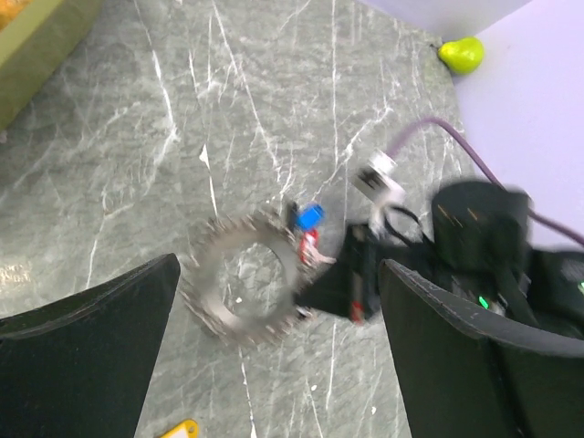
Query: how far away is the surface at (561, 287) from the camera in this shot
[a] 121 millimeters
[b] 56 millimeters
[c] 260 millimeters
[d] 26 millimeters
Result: [c] 260 millimeters
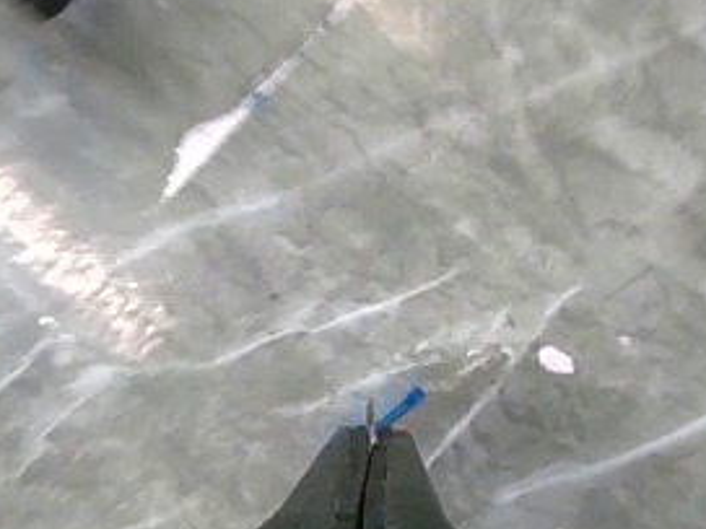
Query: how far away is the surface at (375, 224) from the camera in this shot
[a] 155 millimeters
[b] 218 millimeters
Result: [b] 218 millimeters
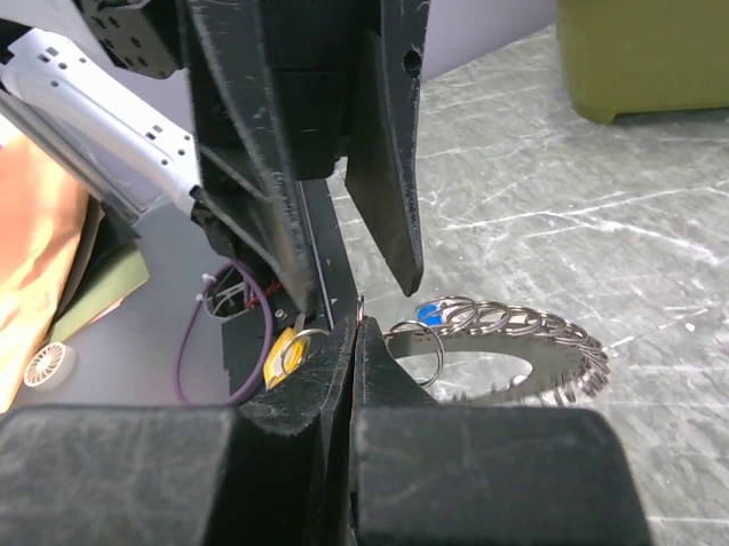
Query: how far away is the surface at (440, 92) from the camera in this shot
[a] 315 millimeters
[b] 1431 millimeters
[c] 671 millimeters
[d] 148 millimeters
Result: [c] 671 millimeters
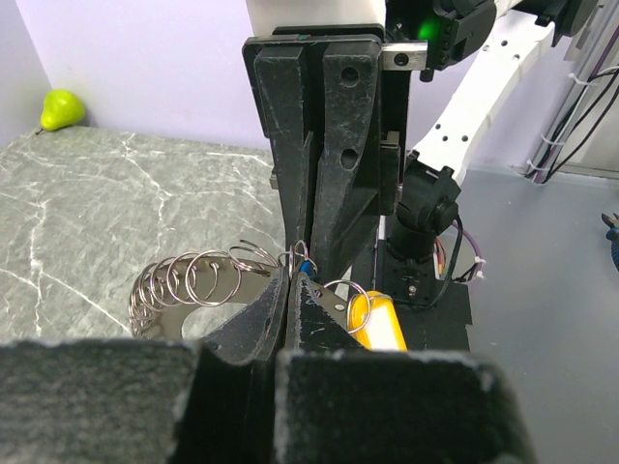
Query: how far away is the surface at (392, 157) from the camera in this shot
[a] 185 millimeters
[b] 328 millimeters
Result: [a] 185 millimeters
